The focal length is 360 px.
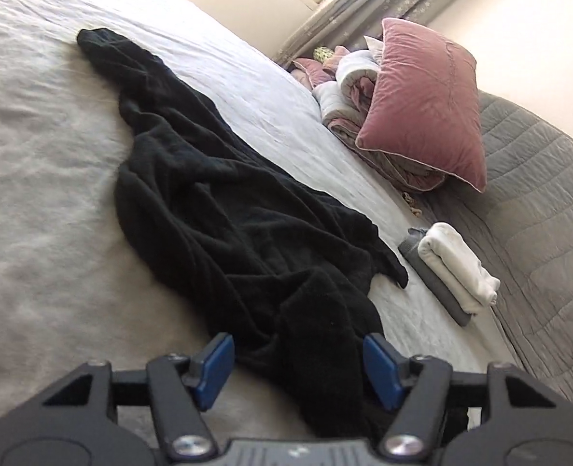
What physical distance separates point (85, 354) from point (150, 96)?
0.254 metres

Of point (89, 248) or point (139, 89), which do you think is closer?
point (89, 248)

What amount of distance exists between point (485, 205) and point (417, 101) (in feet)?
1.381

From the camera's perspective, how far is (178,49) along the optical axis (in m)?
0.571

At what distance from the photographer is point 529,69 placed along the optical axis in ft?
4.474

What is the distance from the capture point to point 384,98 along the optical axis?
989mm

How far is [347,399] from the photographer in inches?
6.45

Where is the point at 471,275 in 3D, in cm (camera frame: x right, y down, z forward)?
(33.1, 7.3, 58.3)

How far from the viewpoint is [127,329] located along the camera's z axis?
14.6cm

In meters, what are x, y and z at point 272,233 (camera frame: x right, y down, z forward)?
(-0.012, 0.001, 0.304)

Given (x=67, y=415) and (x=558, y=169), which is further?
(x=558, y=169)

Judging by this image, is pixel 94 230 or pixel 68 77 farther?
pixel 68 77

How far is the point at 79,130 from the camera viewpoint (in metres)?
0.218

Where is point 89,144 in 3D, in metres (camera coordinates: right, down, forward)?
(-0.135, -0.063, 0.217)

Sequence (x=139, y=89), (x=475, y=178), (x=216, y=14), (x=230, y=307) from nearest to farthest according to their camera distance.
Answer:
(x=230, y=307), (x=139, y=89), (x=475, y=178), (x=216, y=14)

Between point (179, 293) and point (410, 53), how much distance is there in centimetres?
113.4

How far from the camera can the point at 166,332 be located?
0.526 ft

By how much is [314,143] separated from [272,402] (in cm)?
64.6

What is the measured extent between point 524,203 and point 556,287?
33.5 cm

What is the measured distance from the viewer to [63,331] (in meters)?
0.121

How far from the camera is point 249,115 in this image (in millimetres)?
574

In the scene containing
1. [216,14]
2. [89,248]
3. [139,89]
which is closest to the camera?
[89,248]

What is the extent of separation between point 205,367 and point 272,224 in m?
0.215
